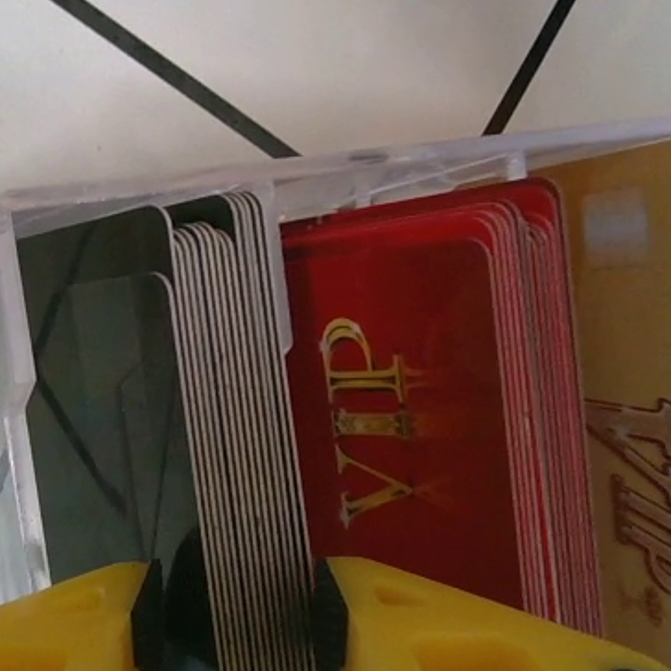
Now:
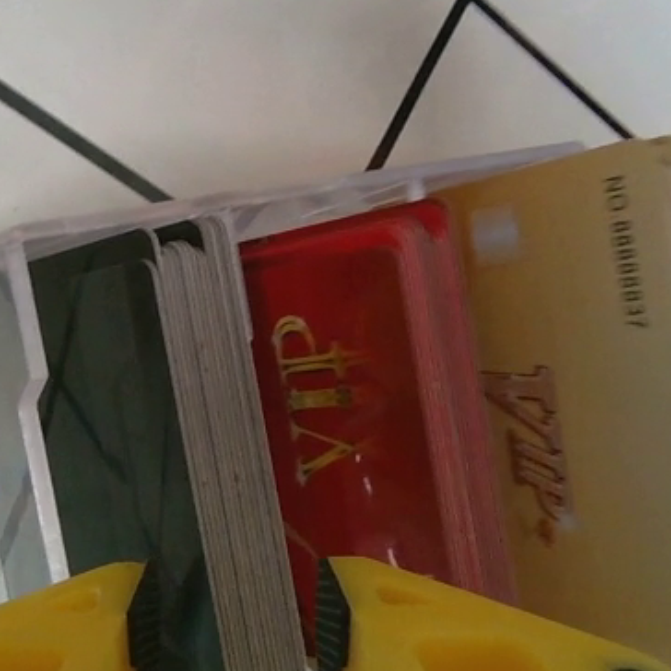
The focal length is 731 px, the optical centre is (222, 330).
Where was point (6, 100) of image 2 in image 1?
[91, 23]
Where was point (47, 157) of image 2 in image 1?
[135, 90]
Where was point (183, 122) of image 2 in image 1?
[290, 50]
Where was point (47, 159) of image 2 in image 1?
[135, 92]
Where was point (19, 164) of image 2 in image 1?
[104, 98]
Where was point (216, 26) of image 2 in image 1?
out of view
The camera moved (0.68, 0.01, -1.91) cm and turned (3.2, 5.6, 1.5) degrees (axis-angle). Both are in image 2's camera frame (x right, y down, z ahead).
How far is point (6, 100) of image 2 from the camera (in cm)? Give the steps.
Match in image 1: (91, 23)
Lens distortion: small
With the camera's turn undone = (91, 23) rotated by (-3.2, -5.6, -1.5) degrees = (12, 68)
Disparity in y = 68 − 100 = -32 px
Pixels from centre = 68 − 330 = -262 px
Depth = (focal length × move down − pixels from centre × move ahead) ÷ disparity = (731 × 0.01 − (-262) × (-1.91)) ÷ (-32) = (7.31 − 500.42) ÷ (-32) = -493.11 ÷ (-32) = 15.4 cm
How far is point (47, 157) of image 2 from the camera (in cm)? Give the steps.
Match in image 1: (135, 90)
Lens distortion: small
With the camera's turn undone = (135, 90) rotated by (-3.2, -5.6, -1.5) degrees = (58, 134)
Disparity in y = 134 − 157 = -23 px
Pixels from centre = 134 − 330 = -196 px
Depth = (focal length × move down − pixels from centre × move ahead) ÷ disparity = (731 × 0.01 − (-196) × (-1.91)) ÷ (-23) = (7.31 − 374.36) ÷ (-23) = -367.05 ÷ (-23) = 16.0 cm
